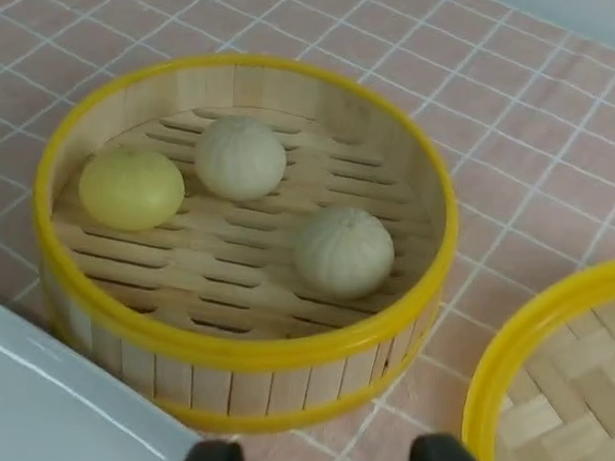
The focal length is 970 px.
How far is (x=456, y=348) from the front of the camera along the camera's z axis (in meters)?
0.537

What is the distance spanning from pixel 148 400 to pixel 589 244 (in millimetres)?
289

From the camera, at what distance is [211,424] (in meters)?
0.484

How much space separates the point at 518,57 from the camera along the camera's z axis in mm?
731

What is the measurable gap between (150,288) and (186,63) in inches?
6.02

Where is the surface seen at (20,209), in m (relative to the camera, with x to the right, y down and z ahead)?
(-0.173, -0.013, 0.583)

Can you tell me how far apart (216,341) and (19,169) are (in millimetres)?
231

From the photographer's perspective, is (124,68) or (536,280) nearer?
(536,280)

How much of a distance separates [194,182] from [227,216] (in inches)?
1.34

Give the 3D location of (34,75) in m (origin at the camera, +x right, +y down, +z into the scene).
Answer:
(-0.189, -0.107, 0.673)

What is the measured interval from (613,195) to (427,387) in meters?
0.207

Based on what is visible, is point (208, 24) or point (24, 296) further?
point (208, 24)

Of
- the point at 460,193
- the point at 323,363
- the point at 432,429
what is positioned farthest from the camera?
the point at 460,193

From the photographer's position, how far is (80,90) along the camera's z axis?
665 millimetres

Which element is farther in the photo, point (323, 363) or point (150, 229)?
point (150, 229)

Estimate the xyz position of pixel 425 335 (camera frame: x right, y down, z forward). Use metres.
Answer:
(0.064, 0.057, 0.527)

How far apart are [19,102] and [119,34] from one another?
0.101 meters

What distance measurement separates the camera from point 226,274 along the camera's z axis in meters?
0.525

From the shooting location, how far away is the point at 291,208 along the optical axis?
567mm

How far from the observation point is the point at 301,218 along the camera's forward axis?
1.839 ft

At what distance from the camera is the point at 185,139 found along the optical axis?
0.600 metres

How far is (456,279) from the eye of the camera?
573mm

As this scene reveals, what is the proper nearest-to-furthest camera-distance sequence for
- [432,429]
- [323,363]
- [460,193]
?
1. [323,363]
2. [432,429]
3. [460,193]
